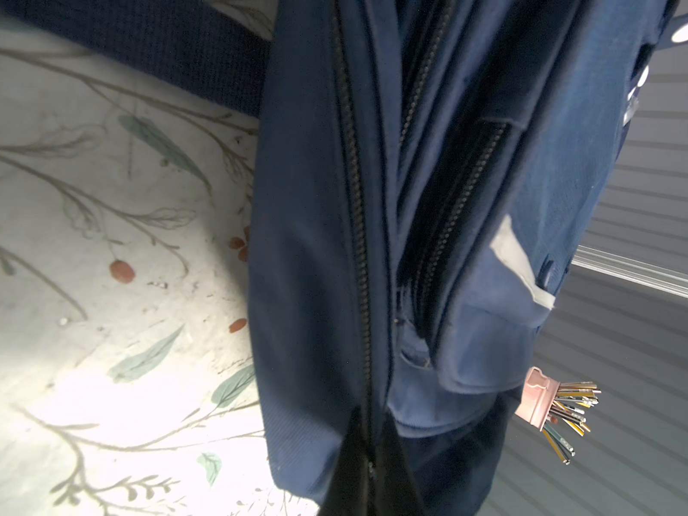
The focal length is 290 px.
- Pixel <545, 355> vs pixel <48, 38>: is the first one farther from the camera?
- Yep.
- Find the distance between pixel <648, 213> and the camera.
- 0.532 m.
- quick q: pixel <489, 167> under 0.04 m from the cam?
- Nope.
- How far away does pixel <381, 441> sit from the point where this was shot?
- 0.076 m.
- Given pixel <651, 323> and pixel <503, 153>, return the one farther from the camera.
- Pixel <651, 323>.
